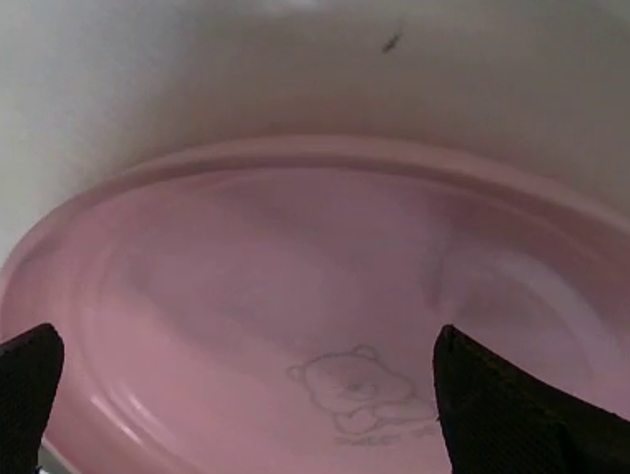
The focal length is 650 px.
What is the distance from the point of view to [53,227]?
6.32 inches

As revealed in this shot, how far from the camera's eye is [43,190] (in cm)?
16.5

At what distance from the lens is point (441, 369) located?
0.458 feet

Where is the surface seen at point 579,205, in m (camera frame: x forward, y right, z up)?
(0.131, 0.052, 0.006)

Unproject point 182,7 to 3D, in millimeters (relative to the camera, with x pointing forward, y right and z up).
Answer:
(125, -26, 44)

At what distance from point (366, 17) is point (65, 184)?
0.09 m

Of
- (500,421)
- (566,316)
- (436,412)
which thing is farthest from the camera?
(436,412)

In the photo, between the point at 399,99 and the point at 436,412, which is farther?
the point at 436,412

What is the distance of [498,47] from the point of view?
118 millimetres

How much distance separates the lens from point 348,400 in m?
0.19

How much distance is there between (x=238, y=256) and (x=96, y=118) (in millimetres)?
47

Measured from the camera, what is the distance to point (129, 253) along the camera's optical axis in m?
0.16

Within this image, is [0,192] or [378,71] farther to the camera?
[0,192]

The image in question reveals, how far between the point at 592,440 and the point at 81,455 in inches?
6.73

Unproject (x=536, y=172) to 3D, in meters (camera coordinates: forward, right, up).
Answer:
(0.132, 0.044, 0.013)

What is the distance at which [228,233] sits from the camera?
0.15 metres

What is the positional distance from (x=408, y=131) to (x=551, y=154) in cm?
2.8

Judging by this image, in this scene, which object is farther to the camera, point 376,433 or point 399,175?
point 376,433

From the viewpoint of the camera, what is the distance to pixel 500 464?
10.3 cm

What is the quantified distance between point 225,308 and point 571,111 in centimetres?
9.7

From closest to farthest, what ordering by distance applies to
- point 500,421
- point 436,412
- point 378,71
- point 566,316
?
point 500,421
point 378,71
point 566,316
point 436,412

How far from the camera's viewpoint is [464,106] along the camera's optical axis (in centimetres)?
12.7

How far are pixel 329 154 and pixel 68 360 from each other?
0.11 metres
